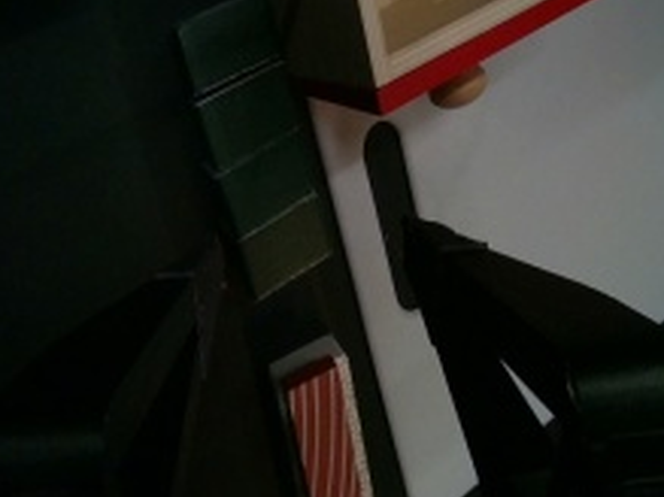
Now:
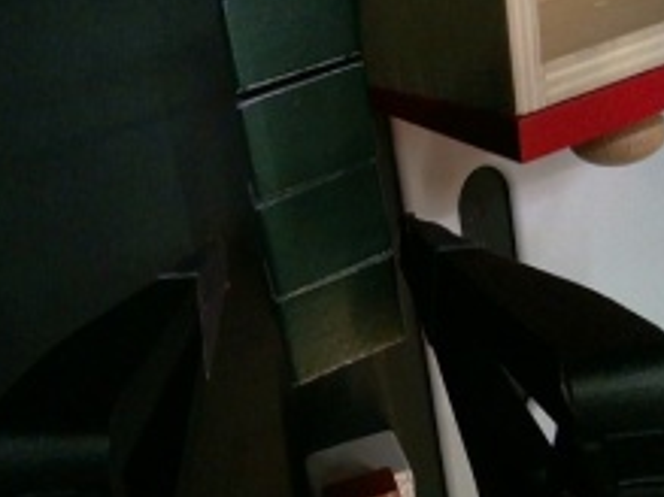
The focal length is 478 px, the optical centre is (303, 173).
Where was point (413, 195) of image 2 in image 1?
[329, 151]
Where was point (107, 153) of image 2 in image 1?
[89, 157]
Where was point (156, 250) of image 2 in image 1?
[135, 226]
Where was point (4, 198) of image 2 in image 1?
[7, 207]
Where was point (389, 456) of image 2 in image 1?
[329, 347]
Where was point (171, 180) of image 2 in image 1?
[142, 170]
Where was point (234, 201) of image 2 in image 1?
[194, 178]
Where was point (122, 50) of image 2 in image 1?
[94, 74]
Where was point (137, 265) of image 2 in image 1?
[122, 241]
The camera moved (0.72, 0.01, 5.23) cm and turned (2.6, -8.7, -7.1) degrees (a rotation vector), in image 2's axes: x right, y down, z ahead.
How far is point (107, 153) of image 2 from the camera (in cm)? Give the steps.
Match in image 1: (89, 157)
Lens distortion: small
Without the rotation = (89, 157) rotated by (-2.6, 8.7, 7.1) degrees = (173, 158)
Parallax in x = 173 - 107 = 66 px
Pixels from centre = 173 - 303 = -130 px
Depth = (focal length · move right - pixels from centre · move ahead) / parallax = (478 · 0.72 - (-130) · 5.23) / 66 = (344.16 - (-679.9)) / 66 = 1024.06 / 66 = 15.5 cm
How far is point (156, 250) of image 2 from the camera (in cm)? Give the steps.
Match in image 1: (135, 226)
Lens distortion: small, but non-square pixels can throw off triangulation
Estimated depth ≈ 16.1 cm
